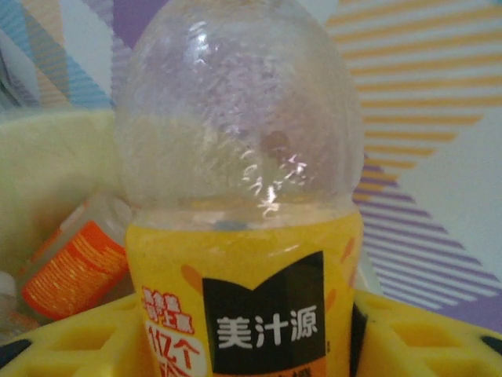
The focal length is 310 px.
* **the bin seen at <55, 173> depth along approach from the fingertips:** 10.9 cm.
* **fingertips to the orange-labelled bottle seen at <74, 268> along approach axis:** 9.0 cm.
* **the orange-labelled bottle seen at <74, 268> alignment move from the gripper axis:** Left by 11.6 cm, down by 6.3 cm.
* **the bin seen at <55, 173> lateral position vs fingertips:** Left by 12.3 cm.
